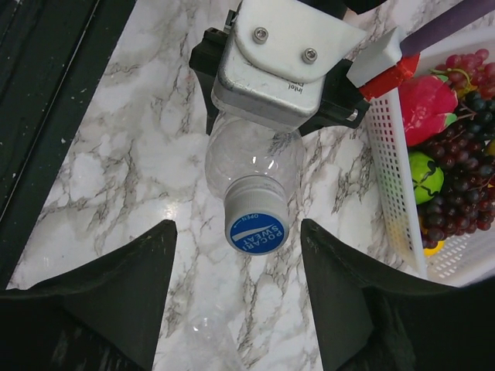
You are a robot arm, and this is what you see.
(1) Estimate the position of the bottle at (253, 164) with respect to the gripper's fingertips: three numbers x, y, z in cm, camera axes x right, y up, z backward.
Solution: (0.8, 3.1, -0.8)
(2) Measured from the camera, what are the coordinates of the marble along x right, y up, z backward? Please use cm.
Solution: (-14.9, 1.6, -38.3)
